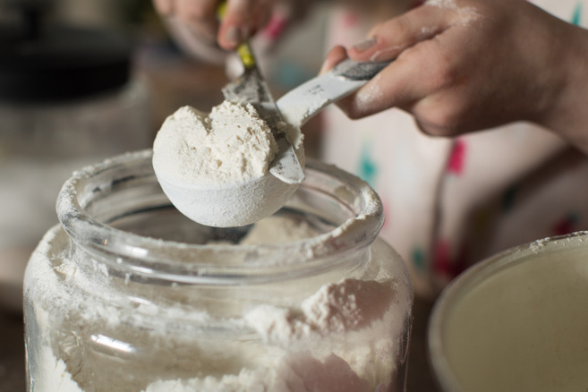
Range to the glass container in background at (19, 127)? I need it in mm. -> The depth is 816 mm.
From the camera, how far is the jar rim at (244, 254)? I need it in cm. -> Roughly 40 cm.
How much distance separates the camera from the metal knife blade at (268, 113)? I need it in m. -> About 0.46 m.
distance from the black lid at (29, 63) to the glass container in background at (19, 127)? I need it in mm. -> Around 87 mm, point to point.
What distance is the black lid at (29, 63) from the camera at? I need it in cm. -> Maybe 74 cm.
